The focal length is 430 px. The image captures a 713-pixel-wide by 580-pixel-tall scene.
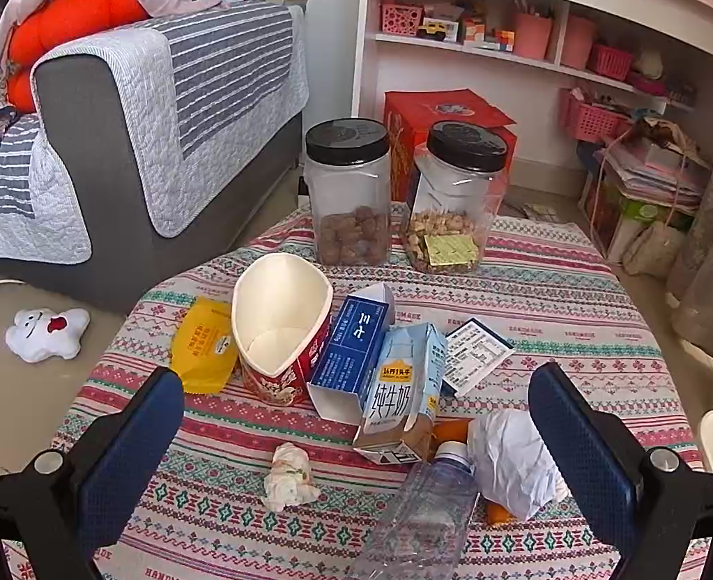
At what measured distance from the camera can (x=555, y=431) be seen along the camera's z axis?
0.093 meters

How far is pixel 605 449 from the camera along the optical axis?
0.072 metres

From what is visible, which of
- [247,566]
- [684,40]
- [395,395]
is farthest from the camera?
[684,40]

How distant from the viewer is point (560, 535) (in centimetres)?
27.5

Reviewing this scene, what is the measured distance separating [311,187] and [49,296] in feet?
2.302

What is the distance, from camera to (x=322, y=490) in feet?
1.011

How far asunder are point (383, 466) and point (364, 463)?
0.050 ft

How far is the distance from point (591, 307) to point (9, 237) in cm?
96.8

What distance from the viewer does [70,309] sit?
68.9 centimetres

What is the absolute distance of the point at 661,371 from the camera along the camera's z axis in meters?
0.403

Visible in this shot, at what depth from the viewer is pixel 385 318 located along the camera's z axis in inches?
14.98

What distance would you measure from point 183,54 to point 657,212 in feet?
3.556

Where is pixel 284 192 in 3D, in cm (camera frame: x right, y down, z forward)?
(-20.0, -26.9, 116.2)

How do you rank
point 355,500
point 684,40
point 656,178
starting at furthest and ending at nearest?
point 656,178
point 684,40
point 355,500

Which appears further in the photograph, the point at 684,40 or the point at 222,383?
the point at 684,40

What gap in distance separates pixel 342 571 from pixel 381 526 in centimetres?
4.6

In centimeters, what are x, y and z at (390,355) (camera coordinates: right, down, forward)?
(2.9, 5.6, 36.7)

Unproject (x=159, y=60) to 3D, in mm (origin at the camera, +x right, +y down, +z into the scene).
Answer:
(-268, -302, 474)

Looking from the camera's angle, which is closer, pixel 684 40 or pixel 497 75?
pixel 684 40

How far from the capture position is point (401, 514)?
0.258 meters

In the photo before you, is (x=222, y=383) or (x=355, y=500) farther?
(x=222, y=383)

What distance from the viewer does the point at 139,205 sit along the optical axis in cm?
54.4

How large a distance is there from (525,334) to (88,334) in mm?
744
